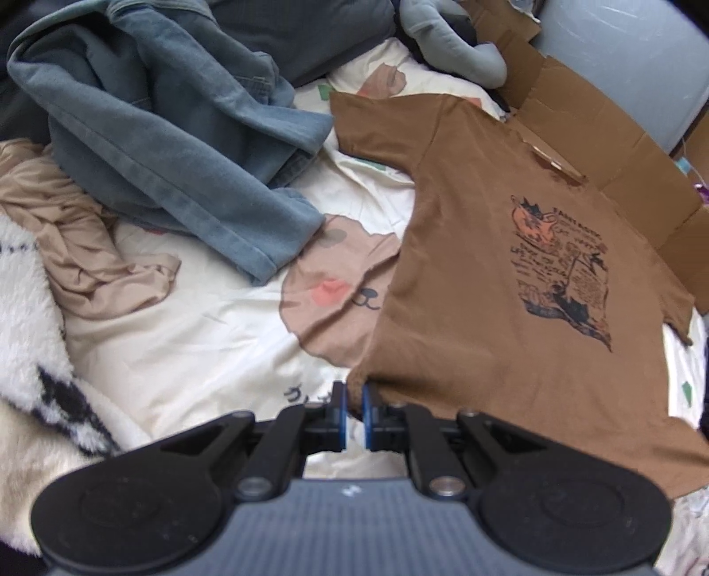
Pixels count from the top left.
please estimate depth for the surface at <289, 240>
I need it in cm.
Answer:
About 30.9 cm.
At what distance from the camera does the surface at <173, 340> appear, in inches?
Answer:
Estimated at 10.0 in.
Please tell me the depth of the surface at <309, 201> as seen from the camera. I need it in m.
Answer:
The depth is 0.345 m.
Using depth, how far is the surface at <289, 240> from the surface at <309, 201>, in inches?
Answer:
Just about 2.5 in.
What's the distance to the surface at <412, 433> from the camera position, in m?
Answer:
Close to 0.085 m.
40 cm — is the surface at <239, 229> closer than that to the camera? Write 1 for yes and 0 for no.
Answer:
1
